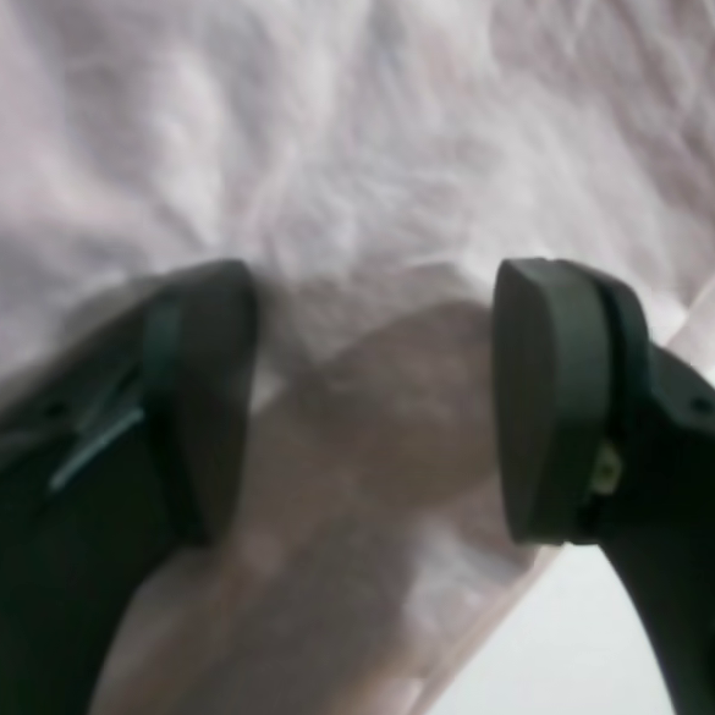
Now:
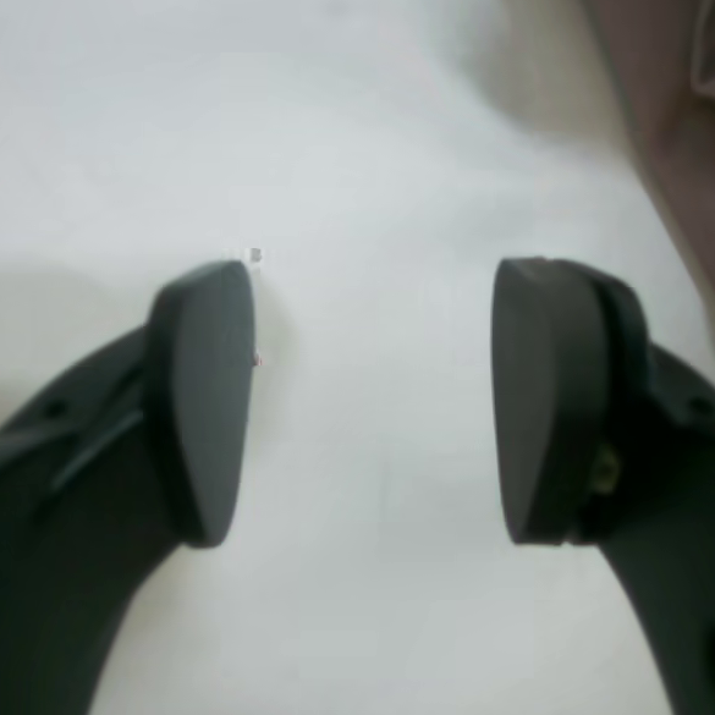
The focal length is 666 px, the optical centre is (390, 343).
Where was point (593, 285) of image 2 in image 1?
on the gripper
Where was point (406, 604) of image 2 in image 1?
out of view
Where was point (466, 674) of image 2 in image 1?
out of view
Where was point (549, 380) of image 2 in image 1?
on the gripper
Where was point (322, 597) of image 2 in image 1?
out of view
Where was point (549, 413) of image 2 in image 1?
on the gripper
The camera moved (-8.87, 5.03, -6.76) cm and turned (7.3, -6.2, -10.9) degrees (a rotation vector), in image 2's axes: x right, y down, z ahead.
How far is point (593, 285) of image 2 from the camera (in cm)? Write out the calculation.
Match in image 1: it moves with the camera, so can't triangulate
Estimated depth ≈ 9.1 cm
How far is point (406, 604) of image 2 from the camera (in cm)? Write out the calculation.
Match in image 1: out of view, so can't triangulate
Estimated depth ≈ 17.3 cm
